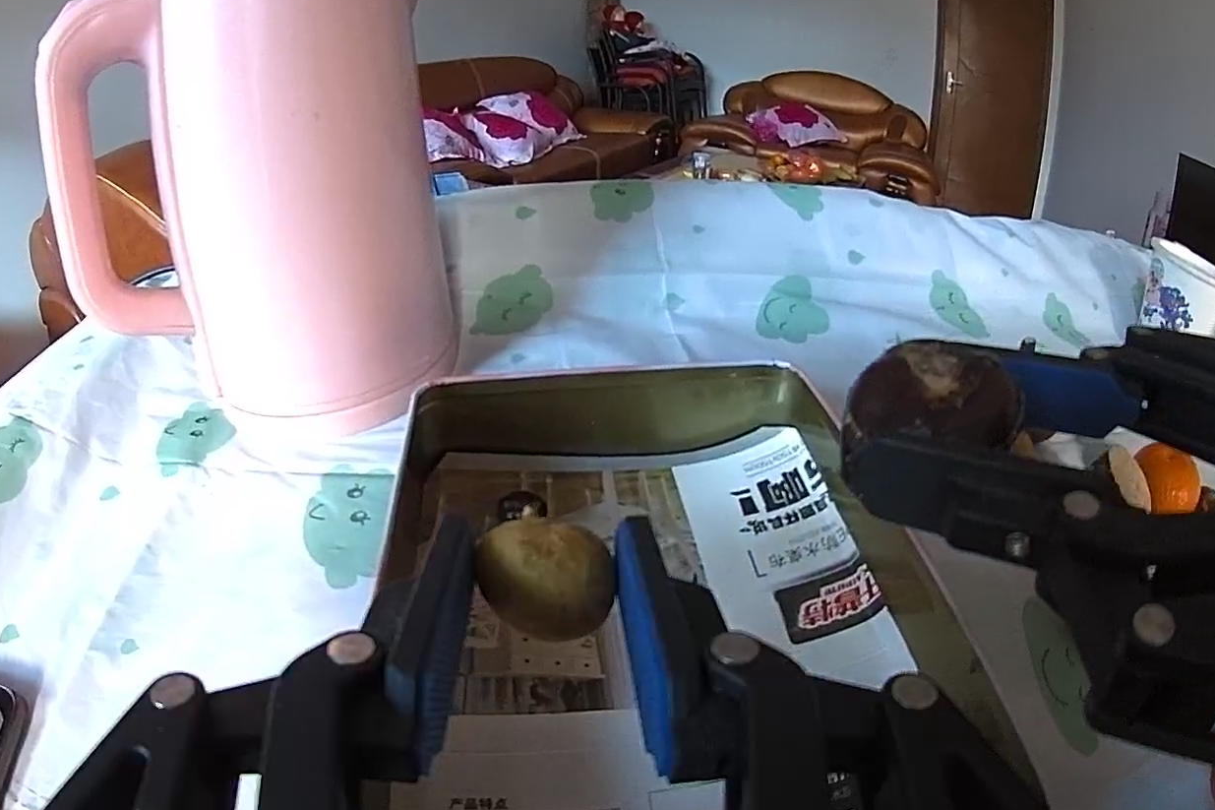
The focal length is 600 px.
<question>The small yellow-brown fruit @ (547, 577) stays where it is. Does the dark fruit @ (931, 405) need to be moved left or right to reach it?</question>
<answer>Left</answer>
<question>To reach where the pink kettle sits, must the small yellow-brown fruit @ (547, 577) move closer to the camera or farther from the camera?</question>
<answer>Farther</answer>
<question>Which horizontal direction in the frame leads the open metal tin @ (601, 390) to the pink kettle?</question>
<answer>Left</answer>
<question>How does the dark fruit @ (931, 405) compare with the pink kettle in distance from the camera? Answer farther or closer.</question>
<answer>Closer</answer>
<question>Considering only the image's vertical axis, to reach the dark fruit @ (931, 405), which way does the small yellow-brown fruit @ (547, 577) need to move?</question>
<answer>Up</answer>
